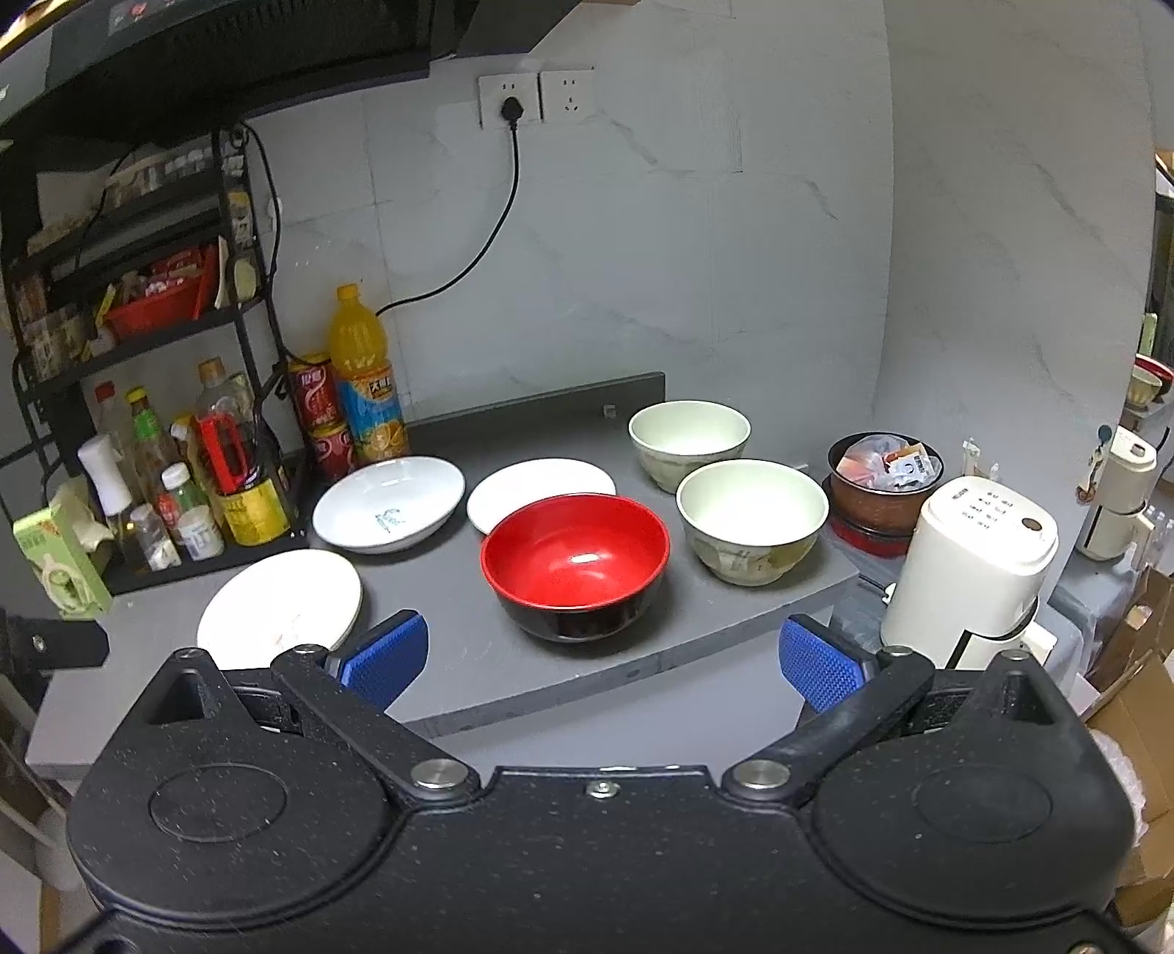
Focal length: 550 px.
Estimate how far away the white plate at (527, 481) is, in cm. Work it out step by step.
Real size ≈ 16.9 cm
Edge pixels: (468, 509), (599, 468)
Size in the image = sqrt((599 - 468)^2 + (509 - 468)^2) = 137 px
Depth = focal length * real size / size in the image = 550 * 16.9 / 137 = 67.8 cm
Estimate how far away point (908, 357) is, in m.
0.975
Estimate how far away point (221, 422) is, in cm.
50.6
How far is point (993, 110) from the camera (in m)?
0.567
